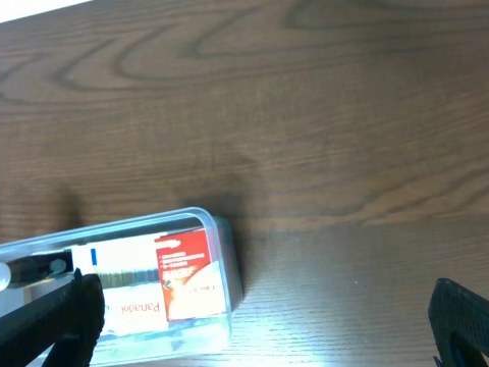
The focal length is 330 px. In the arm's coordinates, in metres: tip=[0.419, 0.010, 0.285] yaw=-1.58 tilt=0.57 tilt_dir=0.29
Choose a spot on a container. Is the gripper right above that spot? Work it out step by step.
Container: at (161, 326)
Where the gripper would land: (314, 239)
Error right in the picture ≈ -0.161 m
Error up in the picture ≈ -0.091 m
Picture right, in the arm's axes = (cos(yaw), sin(yaw)) = (cos(-1.58), sin(-1.58)) = (-0.009, -1.000)
Picture up, in the arm's axes = (-sin(yaw), cos(yaw)) = (1.000, -0.009)
Move = error right × picture right + error up × picture up = -0.161 × (-0.009, -1.000) + (-0.091) × (1.000, -0.009) = (-0.090, 0.162) m
Goal = tip + move = (0.419, 0.010) + (-0.090, 0.162) = (0.329, 0.172) m
Distance to move = √((-0.090)² + 0.162²) = 0.185 m
Lined up (within 0.02 m)? 0.185 ≥ 0.02, so no
